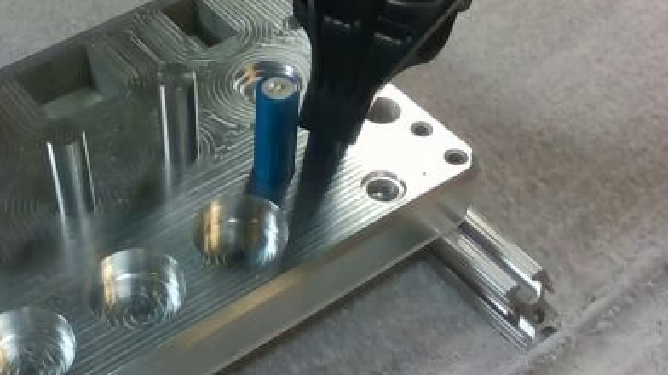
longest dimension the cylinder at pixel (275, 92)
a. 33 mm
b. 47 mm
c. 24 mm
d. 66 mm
b. 47 mm
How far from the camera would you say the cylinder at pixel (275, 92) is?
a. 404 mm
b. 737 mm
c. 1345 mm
a. 404 mm
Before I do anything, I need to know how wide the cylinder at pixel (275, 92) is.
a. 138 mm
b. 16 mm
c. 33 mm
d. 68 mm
b. 16 mm
